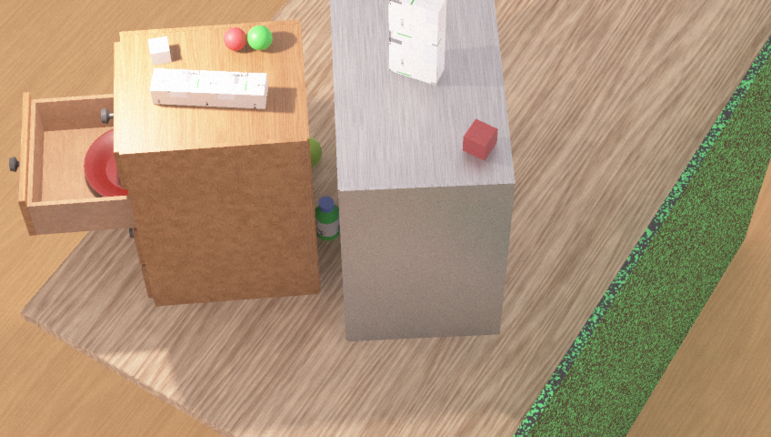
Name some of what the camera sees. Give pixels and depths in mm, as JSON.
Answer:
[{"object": "box", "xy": [209, 88], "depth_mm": 2807}, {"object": "cube", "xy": [480, 139], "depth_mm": 2738}]

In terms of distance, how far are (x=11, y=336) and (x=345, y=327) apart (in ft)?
4.636

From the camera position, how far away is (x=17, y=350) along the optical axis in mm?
4200

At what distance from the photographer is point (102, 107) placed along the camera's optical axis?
10.049 ft

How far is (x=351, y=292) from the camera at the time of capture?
300.3cm

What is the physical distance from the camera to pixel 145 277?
10.265 feet

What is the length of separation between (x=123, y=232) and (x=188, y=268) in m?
0.256

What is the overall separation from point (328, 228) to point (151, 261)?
36.7 cm

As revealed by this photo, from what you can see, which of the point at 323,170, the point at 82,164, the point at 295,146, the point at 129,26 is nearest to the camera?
the point at 295,146

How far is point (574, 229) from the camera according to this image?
3.285 m

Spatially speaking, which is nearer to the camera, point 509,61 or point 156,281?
point 156,281

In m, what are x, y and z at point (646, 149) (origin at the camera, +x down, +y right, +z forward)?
(-0.139, 0.529, 3.391)

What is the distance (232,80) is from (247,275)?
46.1cm

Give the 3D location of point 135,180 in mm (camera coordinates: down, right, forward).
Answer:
(-64, -424, 2847)

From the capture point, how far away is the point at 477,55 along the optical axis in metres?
2.888

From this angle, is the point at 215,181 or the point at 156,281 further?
the point at 156,281

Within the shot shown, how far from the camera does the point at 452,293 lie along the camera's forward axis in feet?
9.919

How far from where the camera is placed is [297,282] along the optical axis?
10.390ft
